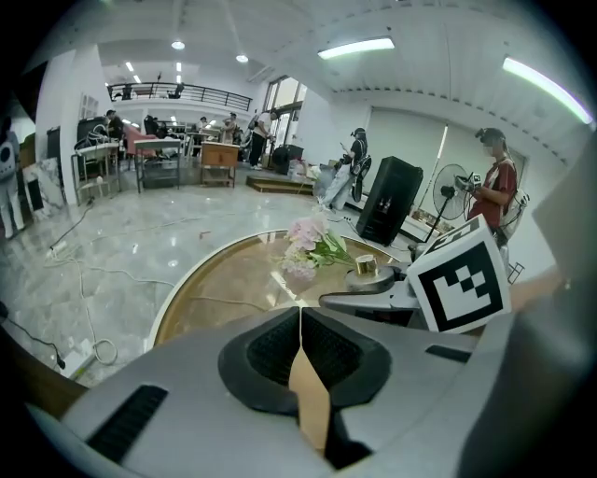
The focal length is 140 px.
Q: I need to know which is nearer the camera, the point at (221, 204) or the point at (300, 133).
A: The point at (221, 204) is closer to the camera.
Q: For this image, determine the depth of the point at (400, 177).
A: Looks like 1.44 meters.
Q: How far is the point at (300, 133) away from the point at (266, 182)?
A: approx 2.45 meters
